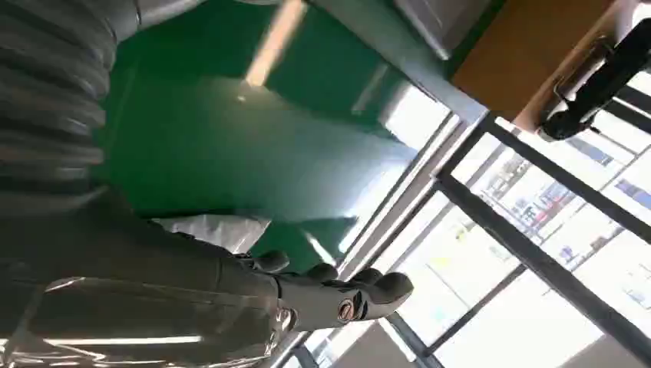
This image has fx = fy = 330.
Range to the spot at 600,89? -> 53.5 cm
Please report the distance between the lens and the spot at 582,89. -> 55.2 cm
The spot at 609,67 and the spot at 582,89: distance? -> 4.6 cm
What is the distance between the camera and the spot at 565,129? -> 56.0 cm
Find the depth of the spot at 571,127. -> 55.5 cm
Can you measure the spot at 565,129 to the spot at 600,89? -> 7.8 cm
